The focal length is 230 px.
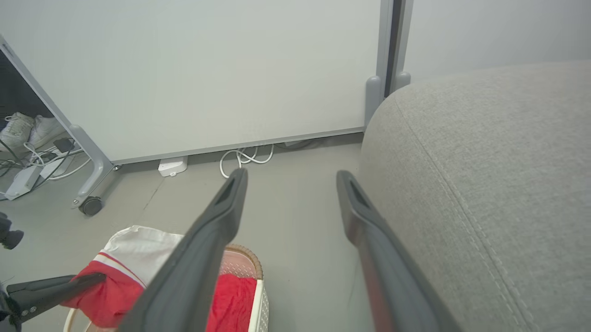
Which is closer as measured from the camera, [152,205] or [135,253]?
[135,253]

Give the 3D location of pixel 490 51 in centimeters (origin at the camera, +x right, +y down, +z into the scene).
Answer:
(53.0, -30.5, 57.9)

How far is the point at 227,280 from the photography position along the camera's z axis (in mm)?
419

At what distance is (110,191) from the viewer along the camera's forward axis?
2.686 feet

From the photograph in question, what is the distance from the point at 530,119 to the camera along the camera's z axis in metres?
0.211

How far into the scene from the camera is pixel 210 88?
0.647 m

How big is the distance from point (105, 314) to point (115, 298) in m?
0.018

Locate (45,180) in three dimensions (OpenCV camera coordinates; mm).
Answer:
(-1085, 68, 930)

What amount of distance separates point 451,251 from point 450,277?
2.0 centimetres

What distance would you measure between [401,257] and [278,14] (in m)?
0.605

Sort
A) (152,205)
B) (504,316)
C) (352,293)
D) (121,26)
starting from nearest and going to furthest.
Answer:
(504,316)
(352,293)
(121,26)
(152,205)

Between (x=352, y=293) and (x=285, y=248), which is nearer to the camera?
(x=352, y=293)

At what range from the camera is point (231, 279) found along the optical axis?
422mm

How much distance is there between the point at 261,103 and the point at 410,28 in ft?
1.444

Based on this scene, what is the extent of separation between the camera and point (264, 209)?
2.137 feet

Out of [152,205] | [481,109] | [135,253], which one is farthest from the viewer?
[152,205]

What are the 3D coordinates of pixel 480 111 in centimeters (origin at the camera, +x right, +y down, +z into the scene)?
(20.7, -5.9, 24.1)

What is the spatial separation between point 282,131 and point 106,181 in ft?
2.404

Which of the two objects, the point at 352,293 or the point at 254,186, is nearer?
the point at 352,293

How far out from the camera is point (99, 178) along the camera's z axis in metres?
0.775

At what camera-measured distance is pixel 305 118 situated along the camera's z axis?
2.352ft

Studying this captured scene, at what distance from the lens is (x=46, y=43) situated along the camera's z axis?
1.800 feet

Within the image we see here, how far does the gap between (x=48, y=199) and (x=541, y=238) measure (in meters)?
1.332
